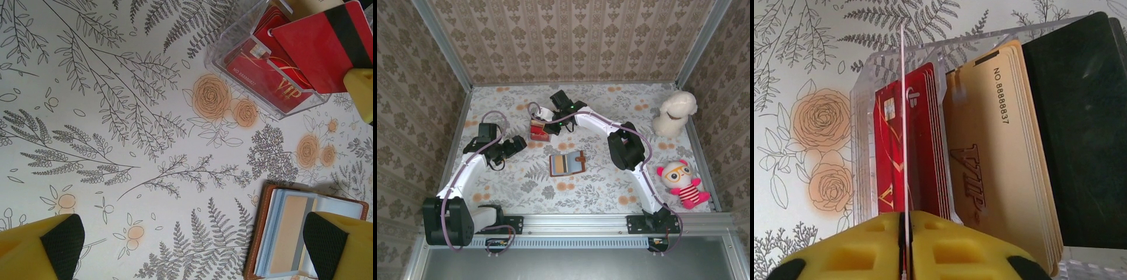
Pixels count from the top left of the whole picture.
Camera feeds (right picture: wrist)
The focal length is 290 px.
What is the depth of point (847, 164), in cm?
17.0
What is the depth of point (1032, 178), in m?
0.107
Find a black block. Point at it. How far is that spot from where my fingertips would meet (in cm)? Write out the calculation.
Where the fingertips would meet: at (904, 225), depth ≈ 9.3 cm
Black block: at (1084, 130), depth ≈ 11.0 cm
Forward = object depth - fingertip depth = 11.0 - 9.3 = 1.7 cm
Right of the fingertips ≈ 6.9 cm
Down from the fingertips ≈ -3.0 cm
Distance = √(forward² + right² + down²) = √(1.7² + 6.9² + (-3.0)²) = 7.7 cm
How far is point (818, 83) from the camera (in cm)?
18.5
